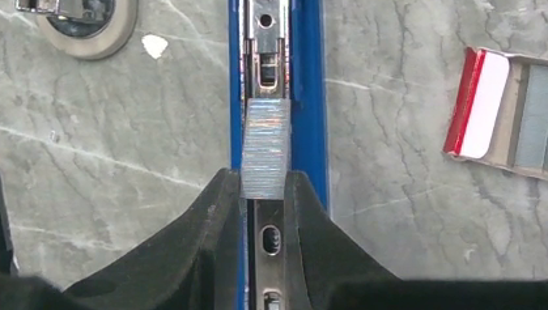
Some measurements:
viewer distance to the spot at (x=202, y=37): 207 mm
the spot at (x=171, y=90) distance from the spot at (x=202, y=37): 23 mm
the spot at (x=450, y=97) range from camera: 198 mm
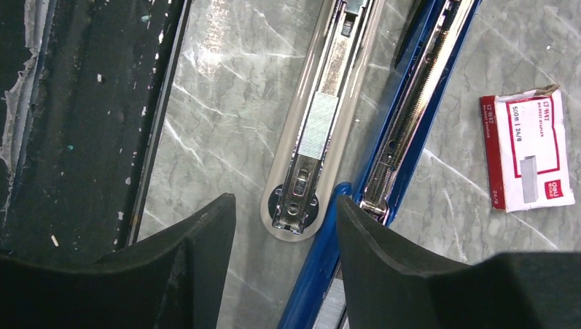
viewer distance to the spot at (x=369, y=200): 161 mm
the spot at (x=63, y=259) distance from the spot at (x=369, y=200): 178 mm
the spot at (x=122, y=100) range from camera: 178 mm
